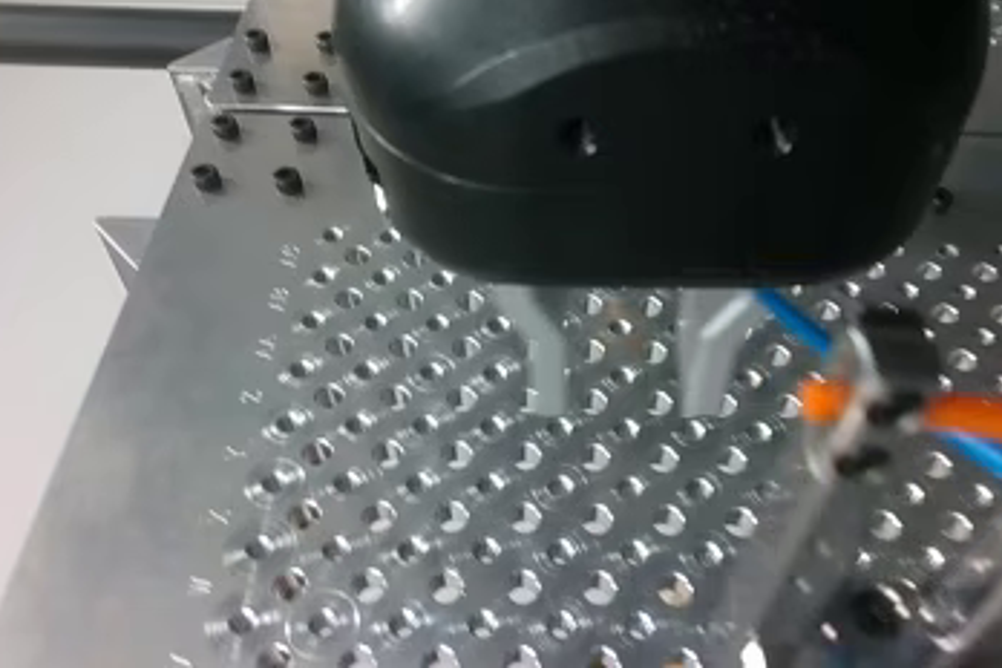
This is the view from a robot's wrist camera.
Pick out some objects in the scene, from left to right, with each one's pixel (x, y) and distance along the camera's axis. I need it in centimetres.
1. black screw: [205, 177], 31.9 cm
2. black screw: [226, 128], 33.8 cm
3. black screw: [257, 41], 37.7 cm
4. black screw: [289, 182], 32.0 cm
5. black screw: [300, 128], 34.4 cm
6. black screw: [315, 82], 35.7 cm
7. black screw: [876, 614], 22.8 cm

